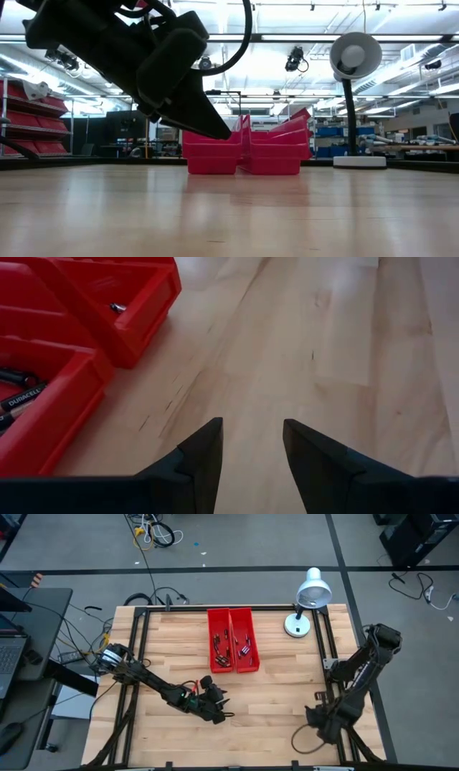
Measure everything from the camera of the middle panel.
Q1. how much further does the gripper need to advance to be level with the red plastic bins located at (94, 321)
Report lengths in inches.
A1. 2.2 inches

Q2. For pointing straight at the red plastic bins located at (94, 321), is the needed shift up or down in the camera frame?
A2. Up

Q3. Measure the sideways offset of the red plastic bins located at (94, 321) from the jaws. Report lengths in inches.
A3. 3.8 inches to the left

